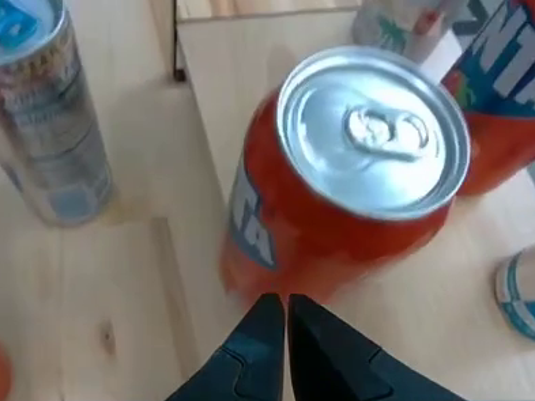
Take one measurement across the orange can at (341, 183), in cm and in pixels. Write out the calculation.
Actual span ~ 5.8 cm
Edge pixels: (239, 157), (447, 211)
Apparent span = sqrt((447 - 239)**2 + (211 - 157)**2) = 215 px
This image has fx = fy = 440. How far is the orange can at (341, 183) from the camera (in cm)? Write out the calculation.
Depth = focal length * actual span / apparent span = 440 * 5.8 / 215 = 11.9 cm
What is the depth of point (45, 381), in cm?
23.4
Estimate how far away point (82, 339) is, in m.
0.245
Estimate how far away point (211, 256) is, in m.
0.274
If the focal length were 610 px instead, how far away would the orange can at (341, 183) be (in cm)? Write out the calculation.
Depth = focal length * actual span / apparent span = 610 * 5.8 / 215 = 16.5 cm
